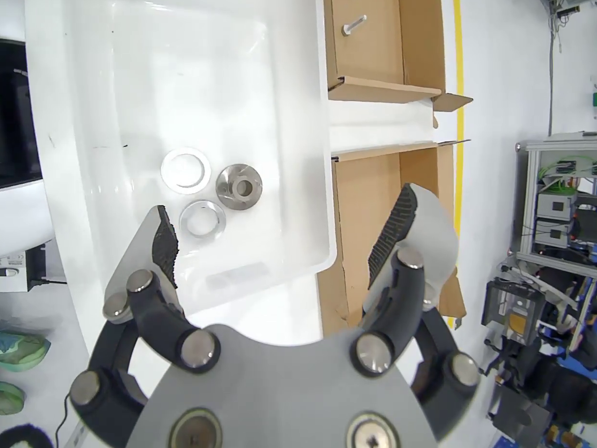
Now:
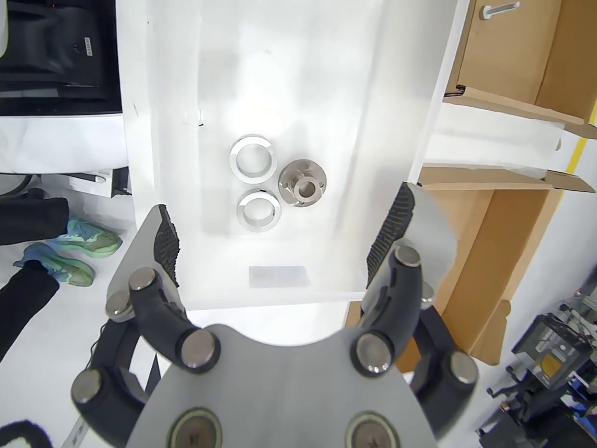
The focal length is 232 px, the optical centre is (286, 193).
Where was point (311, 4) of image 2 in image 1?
[210, 35]
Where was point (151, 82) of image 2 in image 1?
[69, 112]
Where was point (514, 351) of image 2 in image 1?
[483, 322]
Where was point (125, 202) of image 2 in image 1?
[46, 293]
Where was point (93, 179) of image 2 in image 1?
[3, 273]
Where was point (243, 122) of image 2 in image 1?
[169, 138]
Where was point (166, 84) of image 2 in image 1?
[84, 112]
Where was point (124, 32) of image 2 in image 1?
[38, 70]
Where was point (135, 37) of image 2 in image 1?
[49, 74]
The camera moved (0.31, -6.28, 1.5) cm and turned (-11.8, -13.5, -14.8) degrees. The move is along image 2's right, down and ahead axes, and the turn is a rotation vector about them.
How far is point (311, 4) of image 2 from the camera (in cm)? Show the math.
Same point in image 1: (210, 35)
Lens distortion: too large to triangulate
Estimated depth ≈ 20.8 cm
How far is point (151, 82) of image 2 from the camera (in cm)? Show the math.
Same point in image 1: (69, 112)
Lens distortion: too large to triangulate
Estimated depth ≈ 21.1 cm
